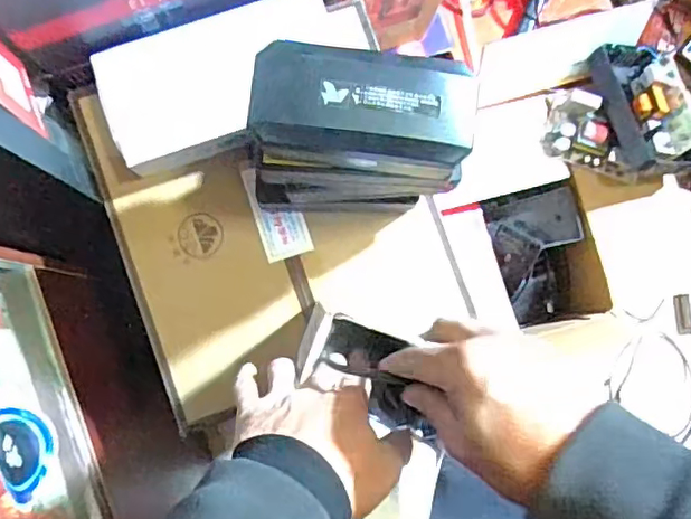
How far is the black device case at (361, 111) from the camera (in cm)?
49.2
